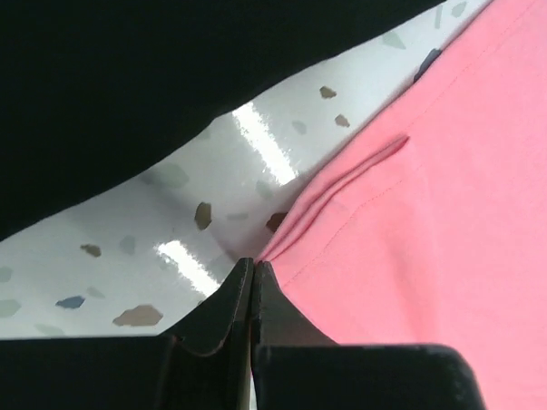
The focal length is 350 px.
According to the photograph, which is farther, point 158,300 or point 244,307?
point 158,300

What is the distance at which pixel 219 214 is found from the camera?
17.1 centimetres

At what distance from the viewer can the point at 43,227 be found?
14.6 centimetres

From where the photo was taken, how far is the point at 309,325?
0.08 m

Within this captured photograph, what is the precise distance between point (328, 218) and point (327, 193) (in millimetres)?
13

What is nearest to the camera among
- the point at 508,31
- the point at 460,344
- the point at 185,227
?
the point at 185,227

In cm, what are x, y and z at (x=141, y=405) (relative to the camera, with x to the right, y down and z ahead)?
(-1.1, 1.7, 3.0)

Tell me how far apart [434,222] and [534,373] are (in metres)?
0.21

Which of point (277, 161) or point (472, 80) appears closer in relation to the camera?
point (277, 161)

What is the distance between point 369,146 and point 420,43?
0.06m

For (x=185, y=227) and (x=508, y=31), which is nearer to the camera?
(x=185, y=227)

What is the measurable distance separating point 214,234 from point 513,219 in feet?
0.67

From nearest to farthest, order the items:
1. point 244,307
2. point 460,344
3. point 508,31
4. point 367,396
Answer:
1. point 367,396
2. point 244,307
3. point 508,31
4. point 460,344

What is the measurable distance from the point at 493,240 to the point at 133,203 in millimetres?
229

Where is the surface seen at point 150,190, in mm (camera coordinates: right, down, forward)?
(-55, -6, 157)

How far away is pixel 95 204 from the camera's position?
5.93 inches

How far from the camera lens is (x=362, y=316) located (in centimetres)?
21.4

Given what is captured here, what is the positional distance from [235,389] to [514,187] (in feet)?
0.78

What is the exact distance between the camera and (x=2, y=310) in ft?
0.50

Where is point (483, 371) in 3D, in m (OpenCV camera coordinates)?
(0.167, 0.132, 0.276)

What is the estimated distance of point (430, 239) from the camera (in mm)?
215

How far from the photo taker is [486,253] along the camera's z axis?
0.786ft

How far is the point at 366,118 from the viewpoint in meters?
0.18
